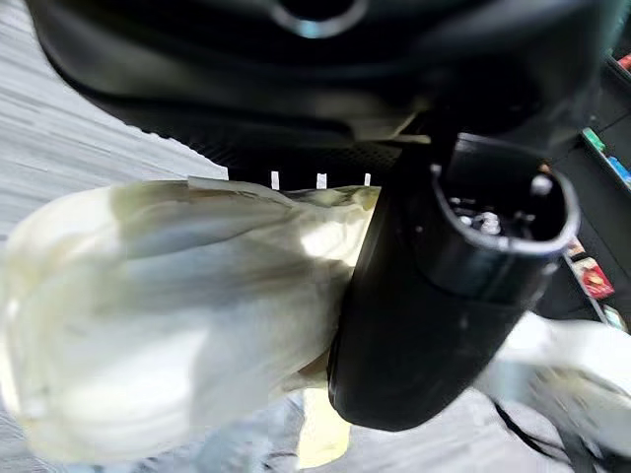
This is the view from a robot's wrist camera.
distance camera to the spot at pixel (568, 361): 206 millimetres
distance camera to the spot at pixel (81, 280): 71 millimetres
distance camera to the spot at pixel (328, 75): 46 millimetres
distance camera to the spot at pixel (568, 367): 205 millimetres
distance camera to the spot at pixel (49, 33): 43 millimetres
